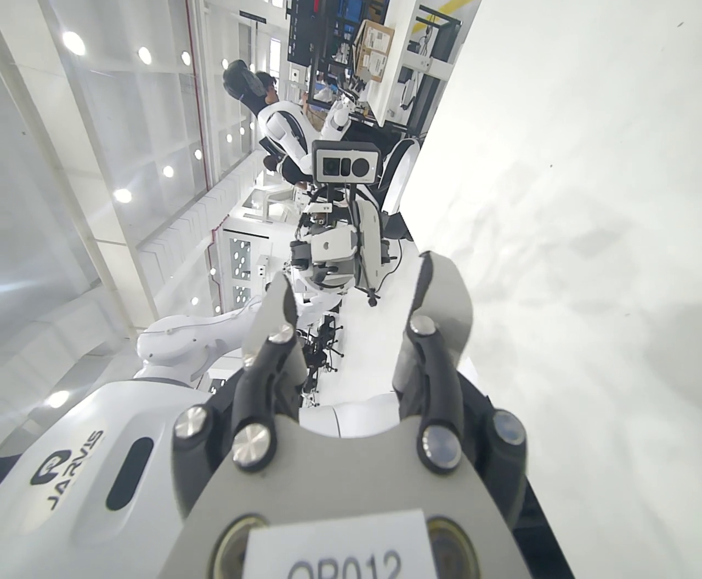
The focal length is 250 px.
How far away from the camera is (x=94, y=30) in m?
2.619

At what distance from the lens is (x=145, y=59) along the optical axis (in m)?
3.248

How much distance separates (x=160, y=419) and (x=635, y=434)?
1.596 feet

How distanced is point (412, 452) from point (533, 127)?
30.5 centimetres

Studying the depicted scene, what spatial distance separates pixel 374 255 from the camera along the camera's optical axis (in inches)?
8.67

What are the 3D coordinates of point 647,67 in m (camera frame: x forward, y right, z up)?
(0.159, 0.185, 0.134)

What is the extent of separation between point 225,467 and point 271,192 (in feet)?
16.814

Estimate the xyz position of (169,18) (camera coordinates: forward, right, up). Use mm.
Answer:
(3421, -2785, 3586)

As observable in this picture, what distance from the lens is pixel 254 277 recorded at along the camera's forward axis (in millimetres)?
4989

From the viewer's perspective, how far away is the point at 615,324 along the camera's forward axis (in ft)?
0.527

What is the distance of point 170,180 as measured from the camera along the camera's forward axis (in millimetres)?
4048

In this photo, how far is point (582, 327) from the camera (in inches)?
7.06

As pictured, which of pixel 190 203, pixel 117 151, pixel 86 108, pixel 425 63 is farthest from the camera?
pixel 190 203

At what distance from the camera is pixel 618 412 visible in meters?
0.152

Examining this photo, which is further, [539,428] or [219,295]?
[219,295]

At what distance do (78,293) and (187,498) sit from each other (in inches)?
199.51

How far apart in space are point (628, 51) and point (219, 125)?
5902 millimetres

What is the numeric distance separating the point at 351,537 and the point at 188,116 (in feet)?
18.648

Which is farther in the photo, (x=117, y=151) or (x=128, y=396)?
(x=117, y=151)

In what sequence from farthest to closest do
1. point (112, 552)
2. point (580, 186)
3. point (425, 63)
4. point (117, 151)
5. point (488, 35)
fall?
point (117, 151) → point (425, 63) → point (488, 35) → point (112, 552) → point (580, 186)

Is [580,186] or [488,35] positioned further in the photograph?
[488,35]

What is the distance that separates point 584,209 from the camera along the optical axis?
188 millimetres

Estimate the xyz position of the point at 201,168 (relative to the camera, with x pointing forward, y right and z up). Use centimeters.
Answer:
(457.4, -310.5, 194.9)
